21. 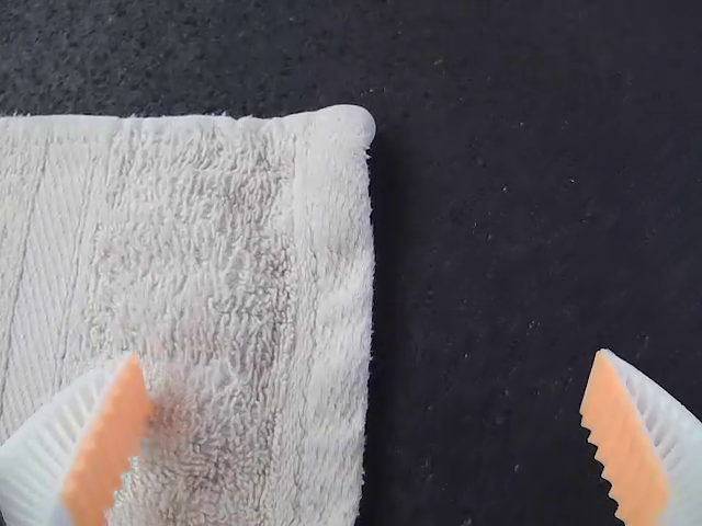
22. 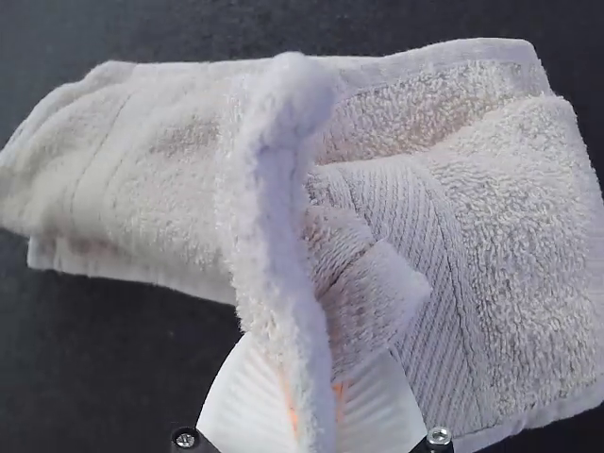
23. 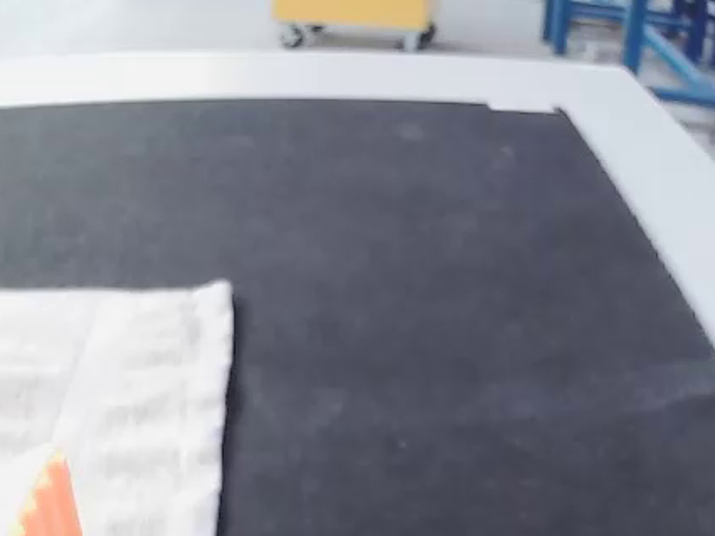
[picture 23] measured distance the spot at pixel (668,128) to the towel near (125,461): 0.671 m
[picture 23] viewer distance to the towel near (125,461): 0.397 m
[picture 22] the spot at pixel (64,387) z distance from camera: 0.233 m
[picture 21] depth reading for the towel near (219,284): 0.124 m
